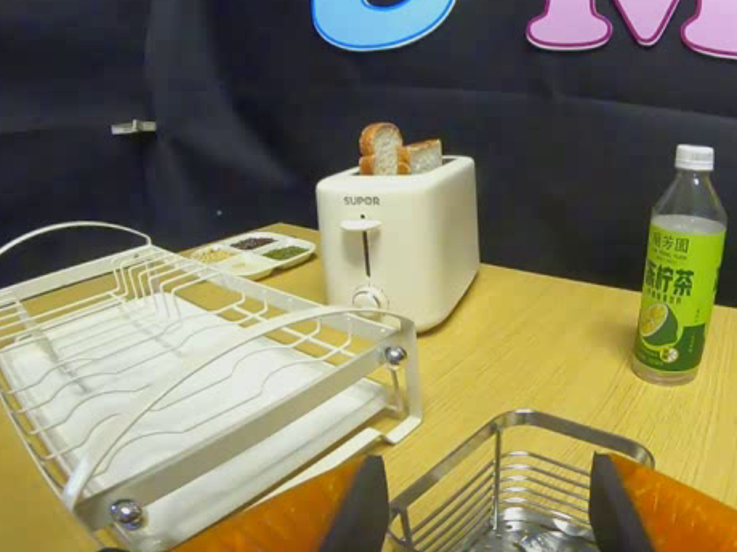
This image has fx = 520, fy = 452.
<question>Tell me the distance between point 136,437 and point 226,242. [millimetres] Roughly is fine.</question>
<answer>Measured point to point, point 136,437 and point 226,242 are 492 mm apart.</answer>
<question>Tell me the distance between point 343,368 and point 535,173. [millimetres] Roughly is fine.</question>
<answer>Measured point to point, point 343,368 and point 535,173 are 477 mm apart.</answer>
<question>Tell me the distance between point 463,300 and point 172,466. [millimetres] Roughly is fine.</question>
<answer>Measured point to point, point 463,300 and point 172,466 are 430 mm apart.</answer>
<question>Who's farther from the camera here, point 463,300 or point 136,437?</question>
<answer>As for point 463,300 and point 136,437, the farther away is point 463,300.</answer>
